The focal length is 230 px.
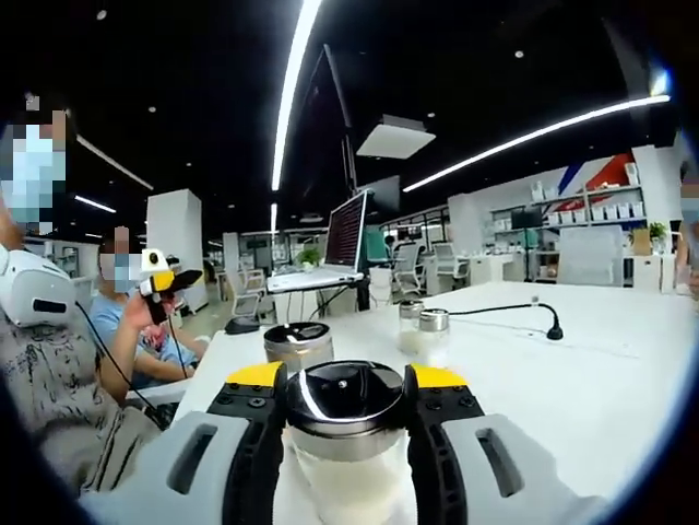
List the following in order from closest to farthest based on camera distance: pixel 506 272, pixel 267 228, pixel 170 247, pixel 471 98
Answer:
pixel 471 98 < pixel 506 272 < pixel 170 247 < pixel 267 228

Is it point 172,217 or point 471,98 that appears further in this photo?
point 172,217

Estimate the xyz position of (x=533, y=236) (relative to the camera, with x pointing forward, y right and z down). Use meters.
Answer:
(3.367, 3.594, -0.491)

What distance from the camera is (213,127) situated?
8.165 feet

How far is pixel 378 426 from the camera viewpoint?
0.078 m

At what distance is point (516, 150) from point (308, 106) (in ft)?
15.559

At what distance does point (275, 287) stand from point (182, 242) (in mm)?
4441

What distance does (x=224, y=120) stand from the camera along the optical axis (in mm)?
2427

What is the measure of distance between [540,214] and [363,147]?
3.085 meters

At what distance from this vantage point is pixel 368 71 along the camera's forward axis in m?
1.976

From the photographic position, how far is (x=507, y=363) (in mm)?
264

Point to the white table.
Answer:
(612, 372)

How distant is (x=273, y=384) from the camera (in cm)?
8.1

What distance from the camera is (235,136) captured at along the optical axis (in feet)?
9.388

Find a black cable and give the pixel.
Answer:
[555,333]

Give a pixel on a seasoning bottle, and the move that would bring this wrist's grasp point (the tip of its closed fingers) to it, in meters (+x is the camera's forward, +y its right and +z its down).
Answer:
(345, 407), offset (-0.045, -0.012, 0.005)

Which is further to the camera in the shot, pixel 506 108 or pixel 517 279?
pixel 517 279

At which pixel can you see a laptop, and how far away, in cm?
(347, 232), 74.6 cm

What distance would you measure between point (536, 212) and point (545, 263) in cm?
177.0

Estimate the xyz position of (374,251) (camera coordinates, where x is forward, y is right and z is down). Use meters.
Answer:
(1.980, 0.228, -0.096)

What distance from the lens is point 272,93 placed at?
7.025 ft
